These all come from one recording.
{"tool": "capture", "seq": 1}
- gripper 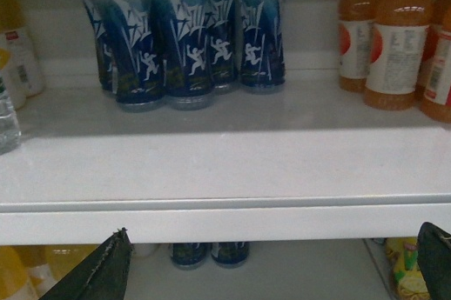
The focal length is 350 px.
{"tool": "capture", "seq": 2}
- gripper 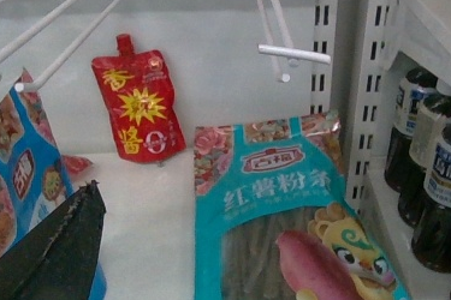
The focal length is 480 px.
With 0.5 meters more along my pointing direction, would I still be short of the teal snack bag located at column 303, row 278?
no

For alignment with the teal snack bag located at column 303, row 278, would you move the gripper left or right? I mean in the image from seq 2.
right

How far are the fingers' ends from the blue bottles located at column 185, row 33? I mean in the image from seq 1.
0.376 meters

